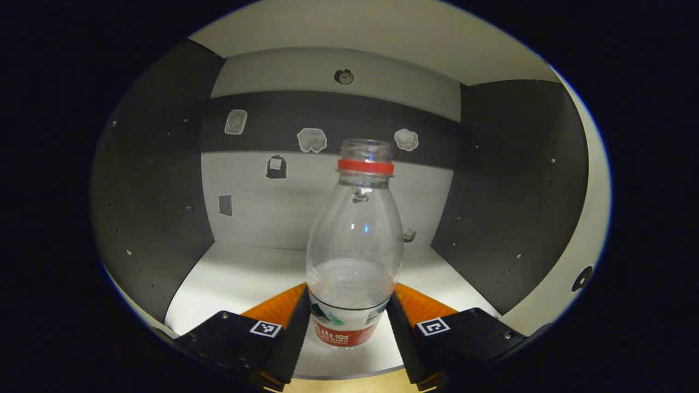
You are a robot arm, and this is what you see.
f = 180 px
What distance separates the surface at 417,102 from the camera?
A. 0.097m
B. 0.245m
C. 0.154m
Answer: B. 0.245m
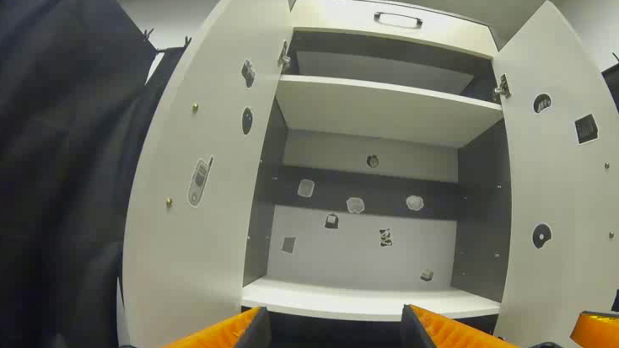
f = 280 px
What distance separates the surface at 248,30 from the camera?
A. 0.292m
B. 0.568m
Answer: A. 0.292m
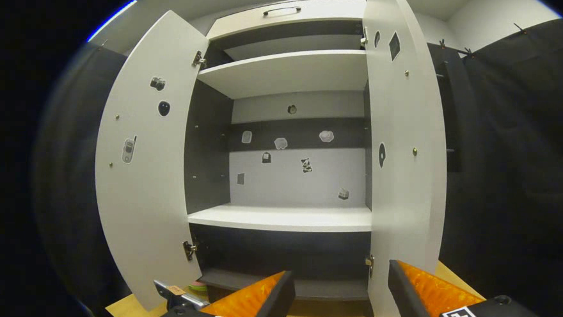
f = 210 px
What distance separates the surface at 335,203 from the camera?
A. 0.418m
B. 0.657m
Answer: B. 0.657m
